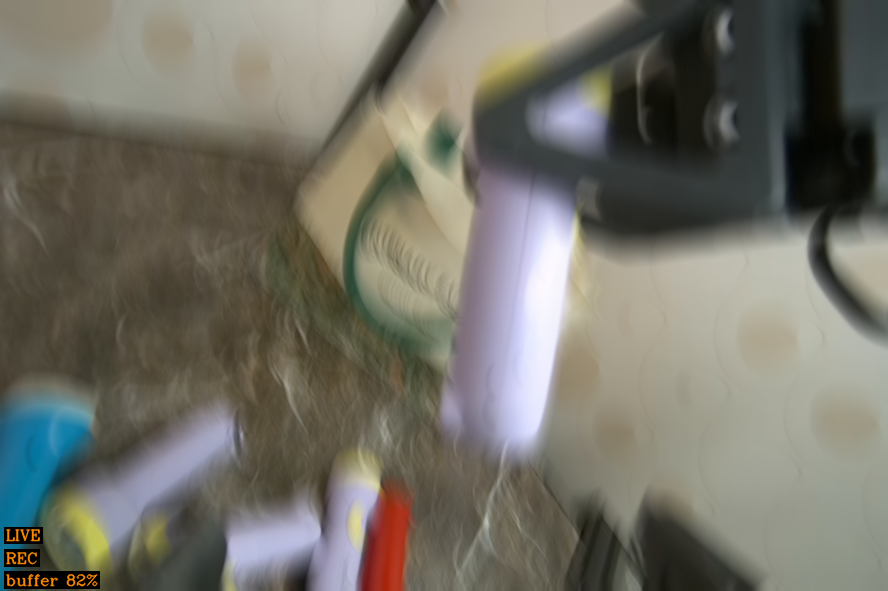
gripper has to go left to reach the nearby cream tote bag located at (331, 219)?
yes
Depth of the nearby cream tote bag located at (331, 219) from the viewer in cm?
44.4 cm
